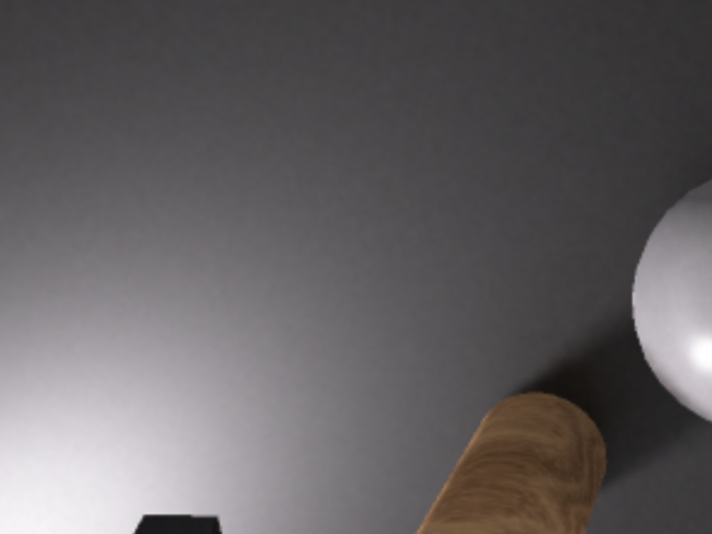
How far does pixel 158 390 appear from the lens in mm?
314

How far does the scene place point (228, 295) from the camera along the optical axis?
297 mm

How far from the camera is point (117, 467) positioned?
328 millimetres

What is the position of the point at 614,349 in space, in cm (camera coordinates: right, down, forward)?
(6.2, 2.0, 26.3)

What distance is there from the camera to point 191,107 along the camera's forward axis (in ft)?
0.929

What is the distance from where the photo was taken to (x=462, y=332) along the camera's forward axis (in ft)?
0.905

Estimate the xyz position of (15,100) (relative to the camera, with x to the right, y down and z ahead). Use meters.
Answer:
(-0.084, -0.041, 0.300)

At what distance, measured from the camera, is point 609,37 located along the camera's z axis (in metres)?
0.241

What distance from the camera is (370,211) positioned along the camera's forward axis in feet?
0.901

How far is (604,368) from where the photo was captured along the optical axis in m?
0.265

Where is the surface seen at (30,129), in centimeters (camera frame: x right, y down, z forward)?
(-8.1, -3.4, 30.2)

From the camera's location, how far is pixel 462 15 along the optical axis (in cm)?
25.2
